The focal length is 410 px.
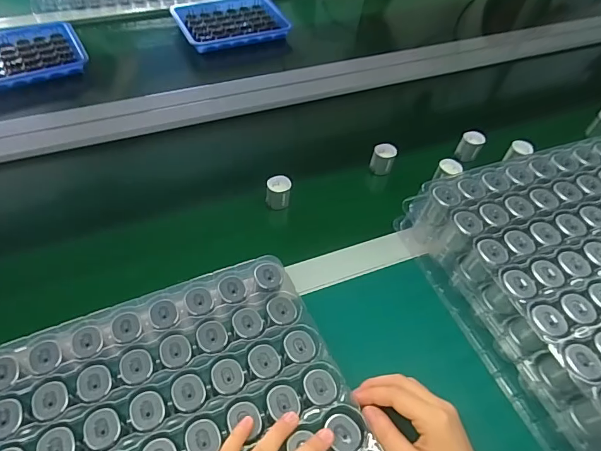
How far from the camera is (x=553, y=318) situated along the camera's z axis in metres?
0.396

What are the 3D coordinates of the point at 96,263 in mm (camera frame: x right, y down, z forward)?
(-255, 47, 499)

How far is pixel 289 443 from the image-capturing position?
33.5 centimetres

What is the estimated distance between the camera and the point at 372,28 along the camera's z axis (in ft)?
5.041

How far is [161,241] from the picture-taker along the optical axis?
556 mm

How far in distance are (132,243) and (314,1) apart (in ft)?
2.950

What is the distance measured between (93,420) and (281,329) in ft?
0.576

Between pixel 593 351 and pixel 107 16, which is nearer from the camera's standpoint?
pixel 593 351

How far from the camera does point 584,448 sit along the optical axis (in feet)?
1.192

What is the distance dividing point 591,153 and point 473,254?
0.867 feet

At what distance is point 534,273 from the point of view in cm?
42.8

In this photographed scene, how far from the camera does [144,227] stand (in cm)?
54.8

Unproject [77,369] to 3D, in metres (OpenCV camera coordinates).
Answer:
(-0.197, 0.127, 0.351)

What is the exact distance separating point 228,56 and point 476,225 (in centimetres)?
61.1

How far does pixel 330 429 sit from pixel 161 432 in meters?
0.137

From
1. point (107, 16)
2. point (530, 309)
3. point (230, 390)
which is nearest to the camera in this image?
point (230, 390)

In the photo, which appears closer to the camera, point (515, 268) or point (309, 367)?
point (309, 367)

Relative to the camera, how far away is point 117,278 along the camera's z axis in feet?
1.691

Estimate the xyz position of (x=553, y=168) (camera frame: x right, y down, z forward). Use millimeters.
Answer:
(313, -71, 540)

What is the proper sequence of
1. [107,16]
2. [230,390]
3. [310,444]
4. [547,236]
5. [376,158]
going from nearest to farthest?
1. [310,444]
2. [230,390]
3. [547,236]
4. [376,158]
5. [107,16]

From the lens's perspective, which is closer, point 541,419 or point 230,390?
point 230,390

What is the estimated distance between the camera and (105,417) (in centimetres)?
32.9

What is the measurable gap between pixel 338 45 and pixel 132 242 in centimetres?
92.5
